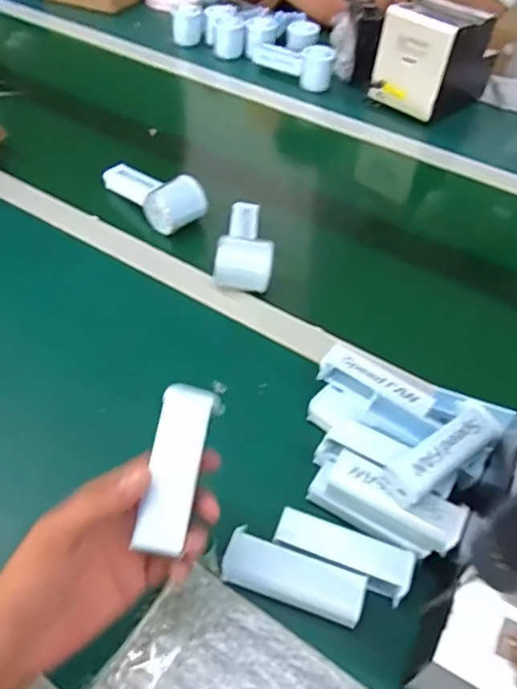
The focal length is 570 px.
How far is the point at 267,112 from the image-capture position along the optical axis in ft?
5.598

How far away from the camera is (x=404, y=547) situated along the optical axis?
43.1 cm

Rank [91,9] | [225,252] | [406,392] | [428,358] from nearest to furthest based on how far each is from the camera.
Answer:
[406,392] → [225,252] → [91,9] → [428,358]

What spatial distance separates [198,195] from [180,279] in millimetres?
116

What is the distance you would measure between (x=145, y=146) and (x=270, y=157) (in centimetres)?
39.0

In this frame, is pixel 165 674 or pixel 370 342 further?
pixel 370 342

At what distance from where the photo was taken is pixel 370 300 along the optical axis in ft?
4.830

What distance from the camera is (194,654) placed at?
392 millimetres

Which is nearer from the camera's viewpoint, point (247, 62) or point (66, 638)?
point (66, 638)

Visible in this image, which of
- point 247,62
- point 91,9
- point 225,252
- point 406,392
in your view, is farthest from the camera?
point 91,9

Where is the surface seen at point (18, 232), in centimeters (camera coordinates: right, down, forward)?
(-29.1, -13.6, 68.9)

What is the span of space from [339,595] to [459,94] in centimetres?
88.4

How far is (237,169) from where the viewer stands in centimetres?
182.3

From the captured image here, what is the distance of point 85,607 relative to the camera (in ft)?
1.145

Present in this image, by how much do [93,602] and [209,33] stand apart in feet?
3.441

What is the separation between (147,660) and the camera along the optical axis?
1.271 feet

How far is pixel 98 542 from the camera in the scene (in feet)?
1.149

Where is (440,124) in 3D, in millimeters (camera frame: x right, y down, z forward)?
(301, -364, 946)

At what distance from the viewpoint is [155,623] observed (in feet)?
1.324

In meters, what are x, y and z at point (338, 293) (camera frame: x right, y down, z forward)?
(0.212, -0.136, 1.516)

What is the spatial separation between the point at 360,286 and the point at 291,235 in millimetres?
518

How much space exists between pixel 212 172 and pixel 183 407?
1.588m

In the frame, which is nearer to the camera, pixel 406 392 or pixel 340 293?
pixel 406 392
